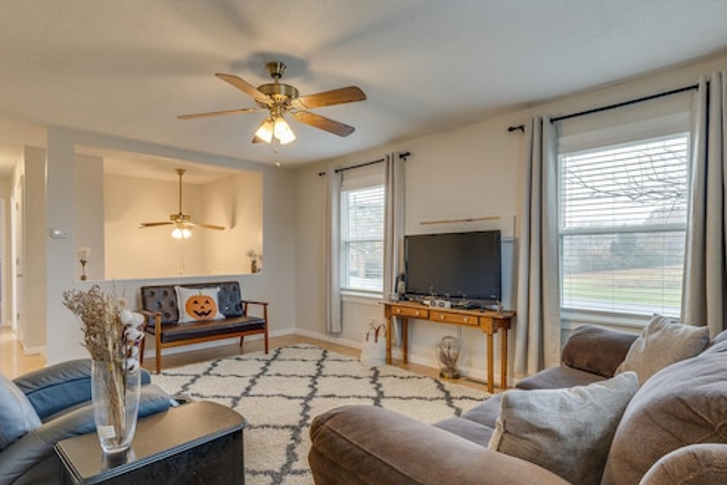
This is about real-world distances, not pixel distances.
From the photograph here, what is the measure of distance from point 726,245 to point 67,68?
436 cm

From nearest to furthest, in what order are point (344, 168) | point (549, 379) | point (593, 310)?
point (549, 379) < point (593, 310) < point (344, 168)

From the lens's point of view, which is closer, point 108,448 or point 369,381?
point 108,448

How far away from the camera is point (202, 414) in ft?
4.63

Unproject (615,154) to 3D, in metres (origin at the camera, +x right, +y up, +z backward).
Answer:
(1.90, 0.66, -3.41)

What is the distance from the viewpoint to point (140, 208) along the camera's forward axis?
637 cm

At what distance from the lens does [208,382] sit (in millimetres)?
3623

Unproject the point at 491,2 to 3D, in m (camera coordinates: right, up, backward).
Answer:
(0.63, 1.20, -2.22)

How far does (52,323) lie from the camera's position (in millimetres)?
3826

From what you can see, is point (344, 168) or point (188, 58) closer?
point (188, 58)

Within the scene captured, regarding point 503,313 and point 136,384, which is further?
point 503,313

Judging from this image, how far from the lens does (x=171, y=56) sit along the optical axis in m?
2.59

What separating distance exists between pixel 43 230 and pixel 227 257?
98.0 inches

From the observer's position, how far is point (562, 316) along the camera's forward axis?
11.7 ft

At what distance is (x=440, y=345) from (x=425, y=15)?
2.95 metres

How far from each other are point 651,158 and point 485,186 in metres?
1.25

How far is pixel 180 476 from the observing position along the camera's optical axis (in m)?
1.22

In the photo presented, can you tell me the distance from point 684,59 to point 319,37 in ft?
7.80

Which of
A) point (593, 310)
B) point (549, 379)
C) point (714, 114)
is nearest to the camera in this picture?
point (549, 379)

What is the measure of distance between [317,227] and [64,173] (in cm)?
301

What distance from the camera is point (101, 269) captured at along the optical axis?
490 cm

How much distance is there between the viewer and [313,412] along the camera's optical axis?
3007 millimetres

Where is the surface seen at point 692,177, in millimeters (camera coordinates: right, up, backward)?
(2118, 411, -2948)
